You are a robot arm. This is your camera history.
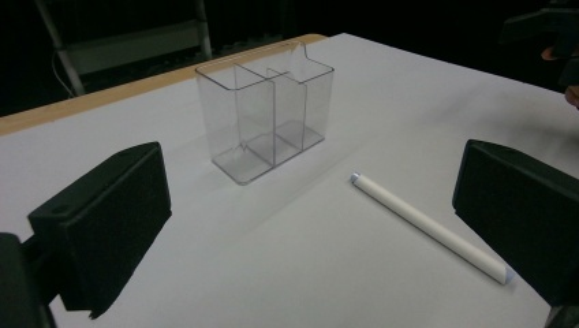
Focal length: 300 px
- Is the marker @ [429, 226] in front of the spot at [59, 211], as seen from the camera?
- No
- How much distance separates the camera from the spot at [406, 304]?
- In camera coordinates, the spot at [406, 304] has a depth of 20 cm.
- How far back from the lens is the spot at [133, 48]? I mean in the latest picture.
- In camera coordinates, the spot at [133, 48] has a depth of 160 cm.
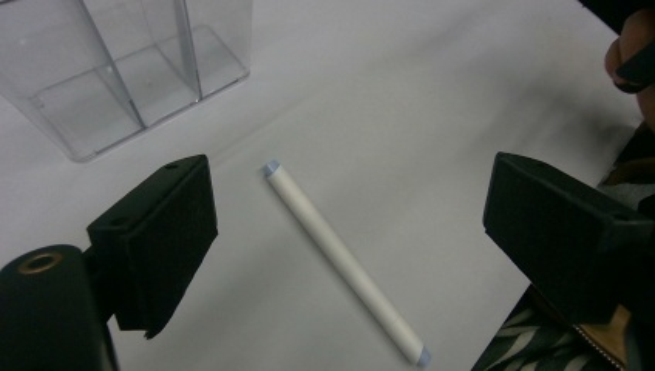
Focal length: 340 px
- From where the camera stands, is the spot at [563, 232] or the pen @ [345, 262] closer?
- Comparing the spot at [563, 232] and the pen @ [345, 262], the smaller distance from the camera belongs to the spot at [563, 232].
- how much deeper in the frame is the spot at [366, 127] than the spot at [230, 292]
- Subtracting the depth of the spot at [230, 292] from that of the spot at [366, 127] gives 6 cm.
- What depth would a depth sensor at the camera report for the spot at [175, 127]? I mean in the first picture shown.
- Seen from the camera, the spot at [175, 127] lies at a depth of 38 cm.
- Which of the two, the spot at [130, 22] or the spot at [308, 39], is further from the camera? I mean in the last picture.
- Of the spot at [130, 22] and the spot at [308, 39], the camera is farther from the spot at [308, 39].
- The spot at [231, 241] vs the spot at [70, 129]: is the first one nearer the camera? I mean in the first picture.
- Yes
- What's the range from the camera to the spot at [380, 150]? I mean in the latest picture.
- The spot at [380, 150] sits 24 cm from the camera.
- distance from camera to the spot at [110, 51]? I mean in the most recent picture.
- The estimated depth of the spot at [110, 51] from the camera is 15 cm.
